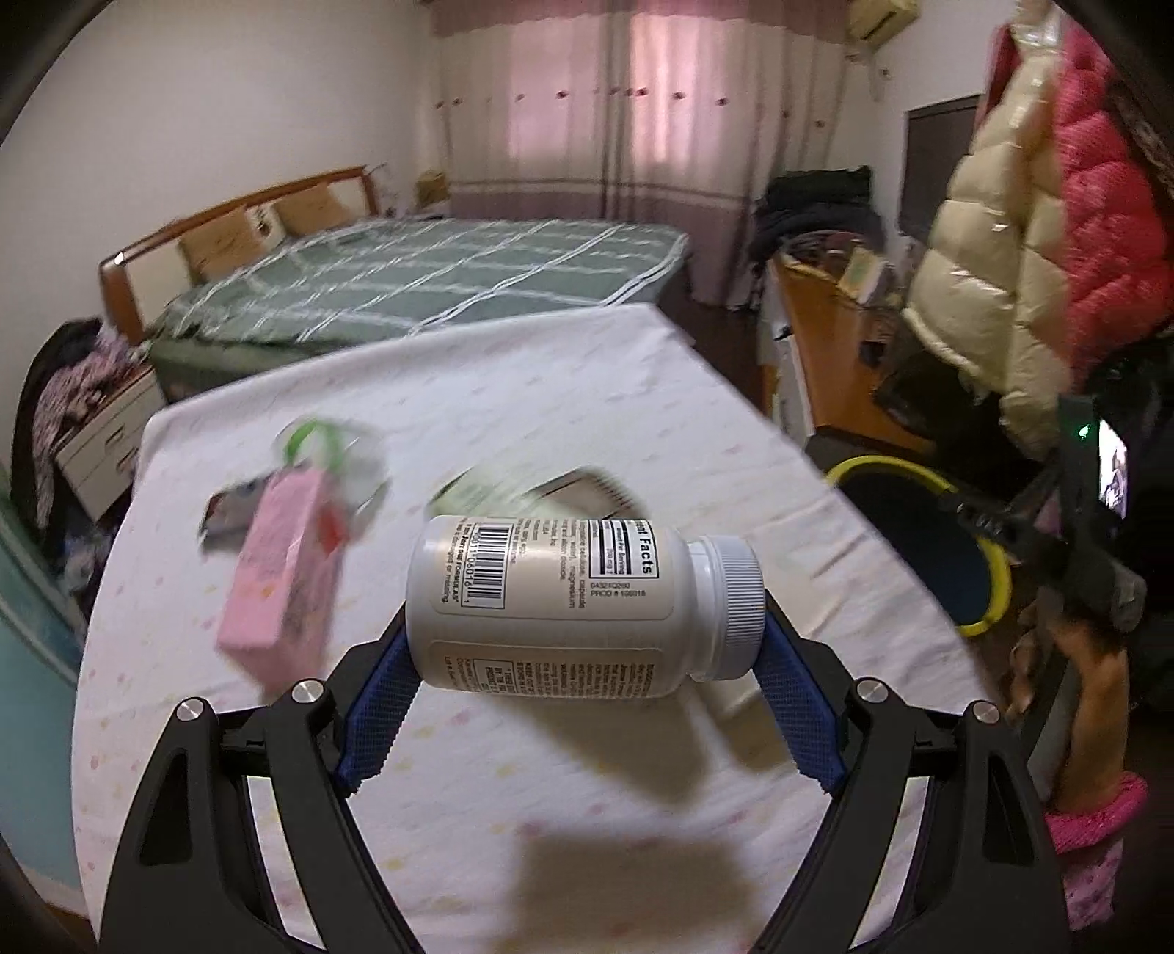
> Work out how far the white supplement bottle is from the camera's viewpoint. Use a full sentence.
In camera coordinates, the white supplement bottle has a depth of 93 mm.
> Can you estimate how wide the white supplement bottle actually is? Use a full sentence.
The white supplement bottle measures 43 mm across.
